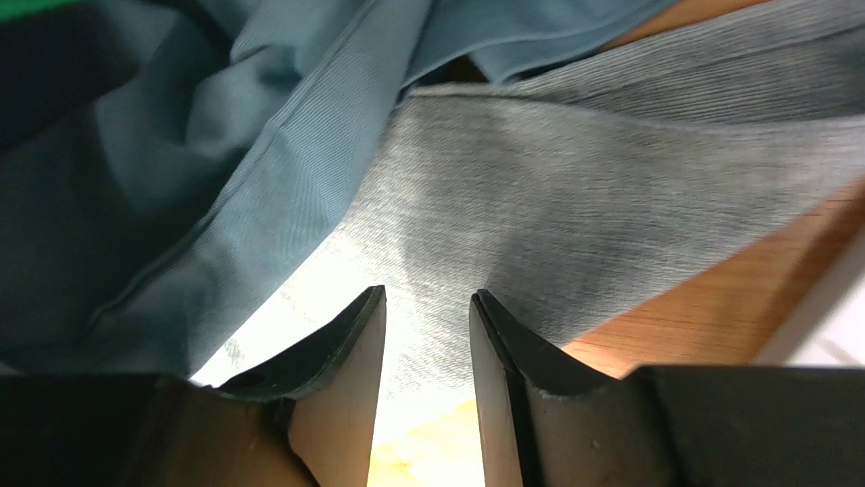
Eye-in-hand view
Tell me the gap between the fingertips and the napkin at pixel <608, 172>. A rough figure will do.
Approx. 7 cm
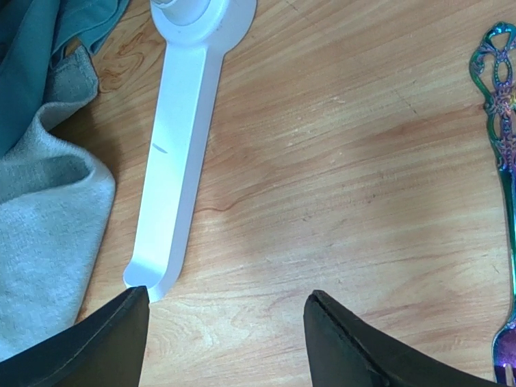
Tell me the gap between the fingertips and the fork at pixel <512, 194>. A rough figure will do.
Approx. 15 cm
